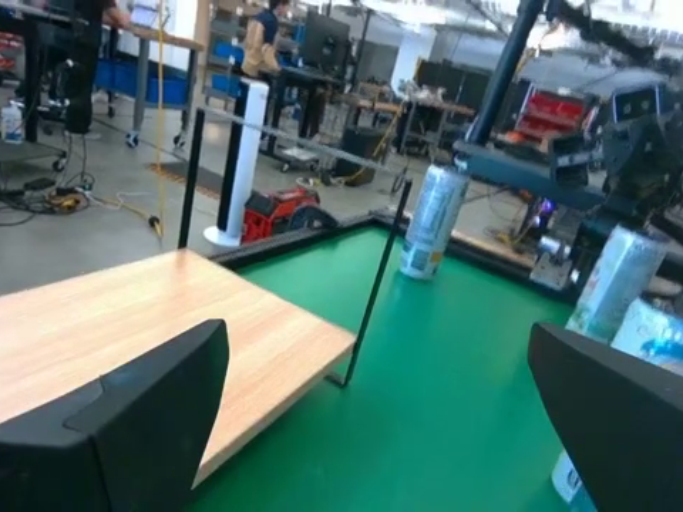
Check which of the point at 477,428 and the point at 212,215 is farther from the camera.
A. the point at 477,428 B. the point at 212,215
B. the point at 212,215
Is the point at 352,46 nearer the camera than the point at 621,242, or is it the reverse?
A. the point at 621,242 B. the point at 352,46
A. the point at 621,242
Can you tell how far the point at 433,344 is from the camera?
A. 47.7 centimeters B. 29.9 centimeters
A. 47.7 centimeters
